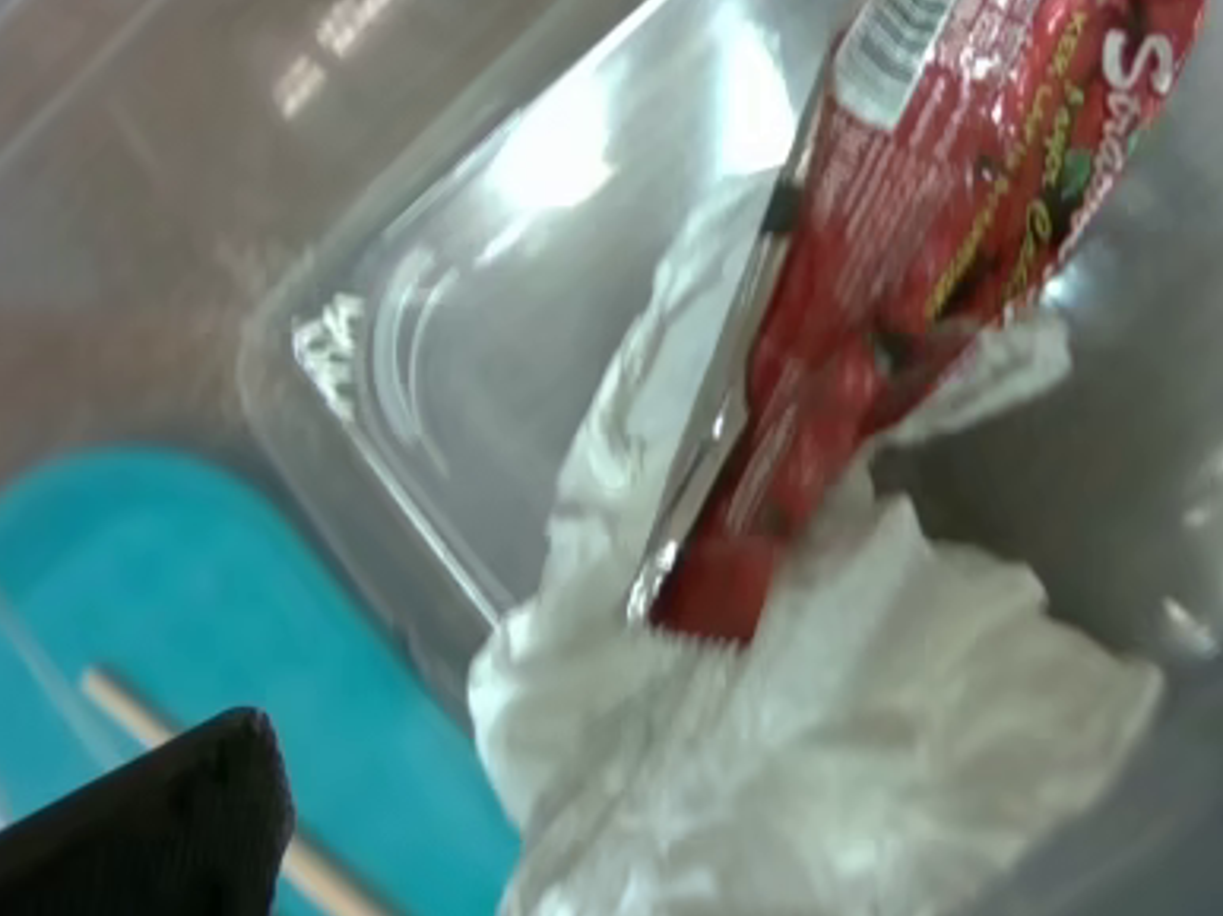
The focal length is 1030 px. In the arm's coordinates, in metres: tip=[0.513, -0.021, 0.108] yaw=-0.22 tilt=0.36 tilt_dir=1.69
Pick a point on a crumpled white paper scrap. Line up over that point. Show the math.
Crumpled white paper scrap: pixel (806, 698)
Spot straight below the gripper: (820, 578)
Error right in the picture ≈ -0.002 m
Error up in the picture ≈ -0.020 m
Picture right, in the arm's axes = (cos(yaw), sin(yaw)) = (cos(-0.22), sin(-0.22)) = (0.976, -0.218)
Picture up, in the arm's axes = (-sin(yaw), cos(yaw)) = (0.218, 0.976)
Move = error right × picture right + error up × picture up = -0.002 × (0.976, -0.218) + (-0.020) × (0.218, 0.976) = (-0.006, -0.019) m
Target = tip + move = (0.513, -0.021) + (-0.006, -0.019) = (0.507, -0.040) m
Distance to move = √((-0.006)² + (-0.019)²) = 0.01992 m
Already lined up (within 0.02 m)? 0.01992 < 0.02, so yes
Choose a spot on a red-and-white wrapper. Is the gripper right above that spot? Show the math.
Red-and-white wrapper: pixel (948, 175)
Spot straight below the gripper: (820, 578)
Error right in the picture ≈ 0.018 m
Error up in the picture ≈ 0.061 m
Picture right, in the arm's axes = (cos(yaw), sin(yaw)) = (cos(-0.22), sin(-0.22)) = (0.976, -0.218)
Picture up, in the arm's axes = (-sin(yaw), cos(yaw)) = (0.218, 0.976)
Move = error right × picture right + error up × picture up = 0.018 × (0.976, -0.218) + 0.061 × (0.218, 0.976) = (0.031, 0.056) m
Target = tip + move = (0.513, -0.021) + (0.031, 0.056) = (0.544, 0.035) m
Distance to move = √(0.031² + 0.056²) = 0.064 m
Lined up (within 0.02 m)? 0.064 ≥ 0.02, so no
